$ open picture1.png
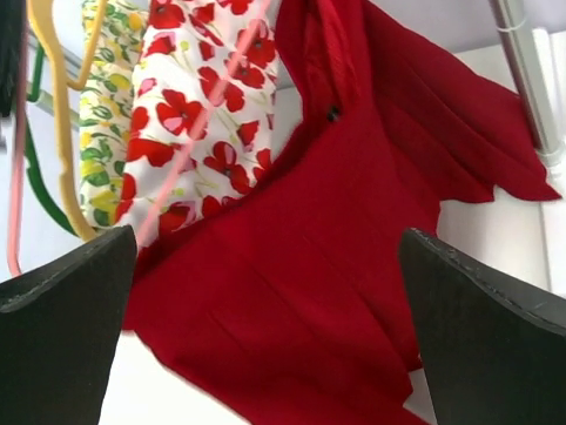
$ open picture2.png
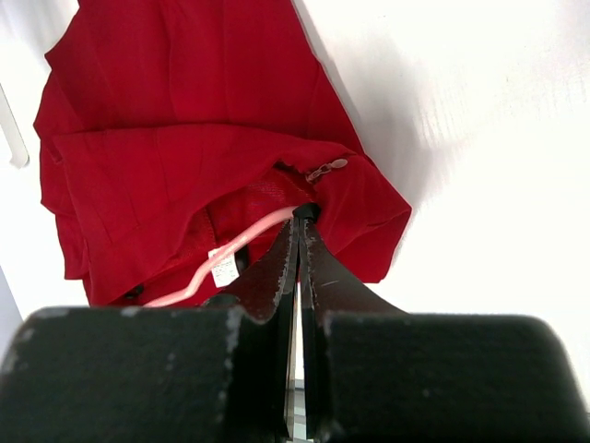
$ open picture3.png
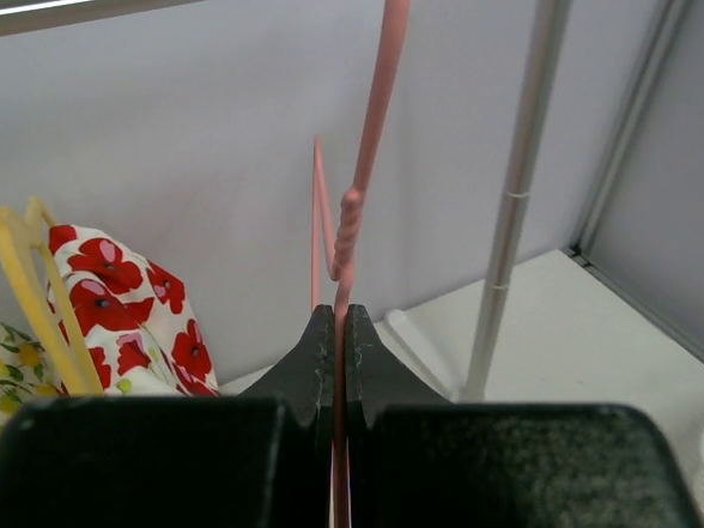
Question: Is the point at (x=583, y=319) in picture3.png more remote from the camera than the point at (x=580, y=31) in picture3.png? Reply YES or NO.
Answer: YES

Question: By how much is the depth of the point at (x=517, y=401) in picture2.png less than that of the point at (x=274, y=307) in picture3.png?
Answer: 589 mm

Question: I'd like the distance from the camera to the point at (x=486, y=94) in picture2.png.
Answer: 204 mm

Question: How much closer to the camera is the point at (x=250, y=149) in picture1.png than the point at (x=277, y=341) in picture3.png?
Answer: 129 mm

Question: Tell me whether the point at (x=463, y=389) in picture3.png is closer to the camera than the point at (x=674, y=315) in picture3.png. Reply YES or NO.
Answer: YES

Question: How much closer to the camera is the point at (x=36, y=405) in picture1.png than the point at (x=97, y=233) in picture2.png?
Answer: 218 mm

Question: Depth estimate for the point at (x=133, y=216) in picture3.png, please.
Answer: 451 mm

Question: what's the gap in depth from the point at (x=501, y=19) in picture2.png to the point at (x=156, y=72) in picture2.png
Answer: 124 mm

